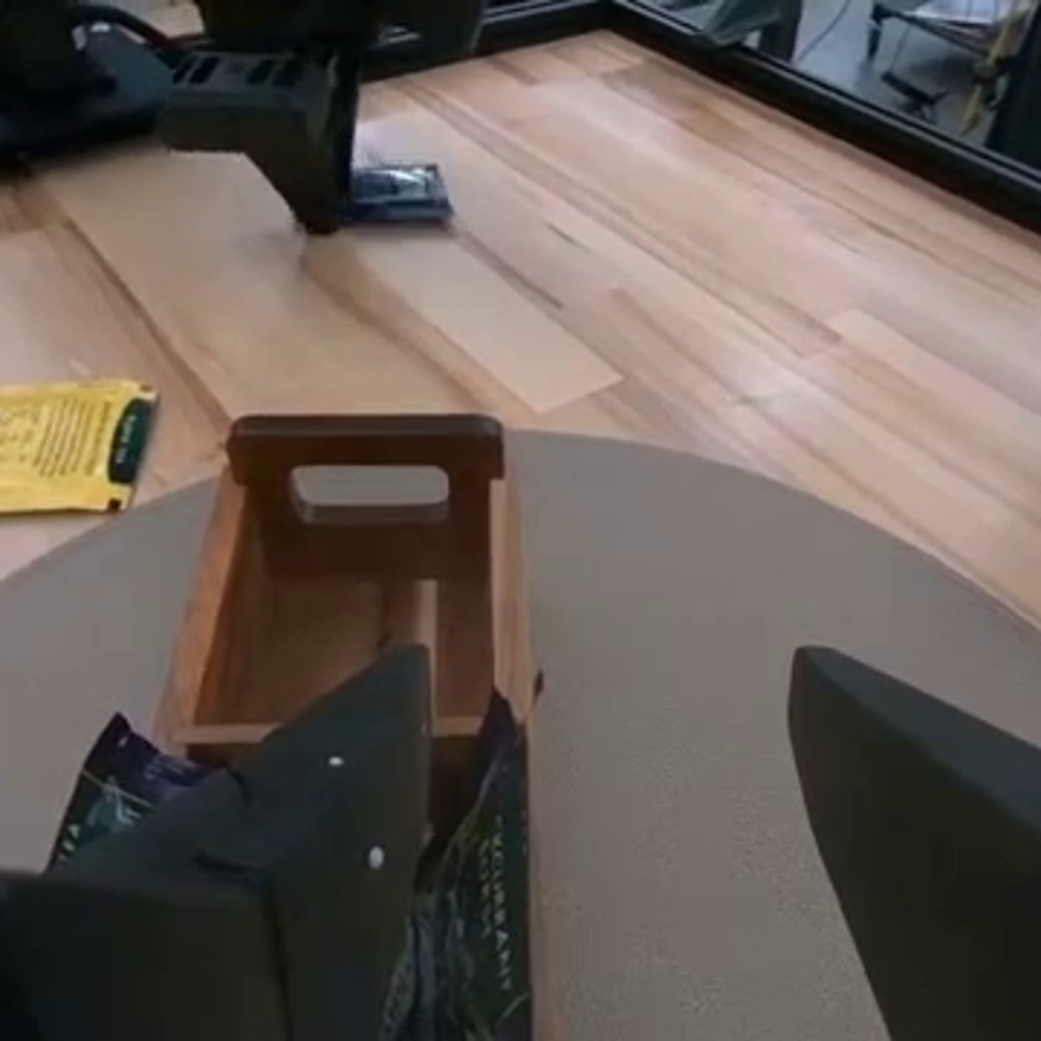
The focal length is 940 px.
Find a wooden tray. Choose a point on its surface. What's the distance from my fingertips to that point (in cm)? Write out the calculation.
Where the fingertips would meet: at (623, 686), depth ≈ 10.9 cm
Wooden tray: at (339, 579), depth ≈ 26.9 cm
Forward = object depth - fingertip depth = 26.9 - 10.9 = 16.0 cm
Right of the fingertips ≈ -6.5 cm
Down from the fingertips ≈ -0.3 cm
Total distance = sqrt(forward^2 + right^2 + down^2) = sqrt(16.0^2 + (-6.5)^2 + (-0.3)^2) = 17.3 cm
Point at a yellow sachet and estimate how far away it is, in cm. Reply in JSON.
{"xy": [30, 449], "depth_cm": 31.4}
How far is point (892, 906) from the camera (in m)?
0.084
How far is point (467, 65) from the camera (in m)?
0.584
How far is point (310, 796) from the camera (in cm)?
6.8
